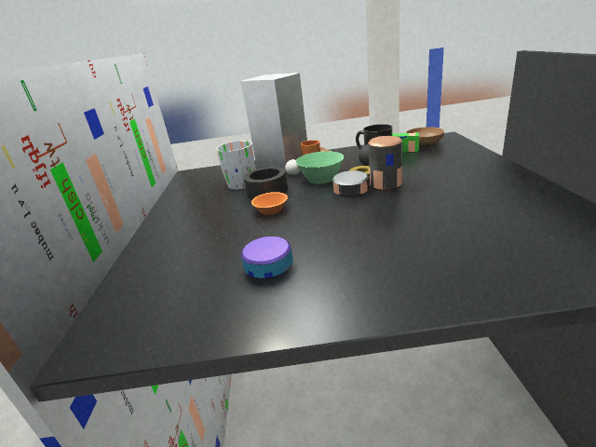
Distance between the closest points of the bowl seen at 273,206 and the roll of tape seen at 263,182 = 1.8 centimeters
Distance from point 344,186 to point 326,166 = 8.9 centimeters
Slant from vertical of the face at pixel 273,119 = 0°
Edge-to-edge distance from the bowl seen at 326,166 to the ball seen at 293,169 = 1.7 centimeters
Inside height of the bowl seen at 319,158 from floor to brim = 4.5 centimeters
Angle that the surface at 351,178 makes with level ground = 1°
